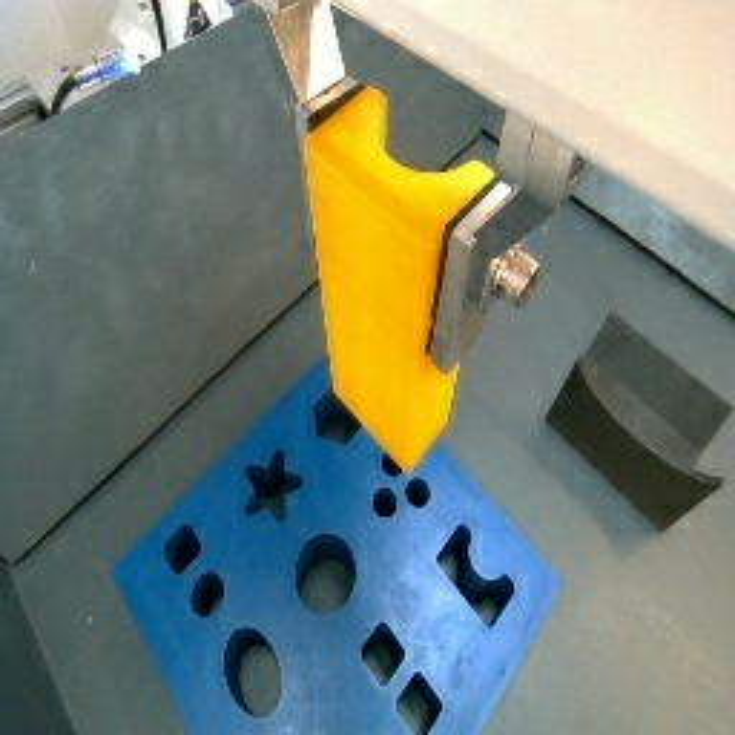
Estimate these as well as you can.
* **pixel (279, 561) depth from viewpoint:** 32 cm.
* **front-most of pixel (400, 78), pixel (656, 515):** Pixel (656, 515).
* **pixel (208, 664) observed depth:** 29 cm.
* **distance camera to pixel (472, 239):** 10 cm.
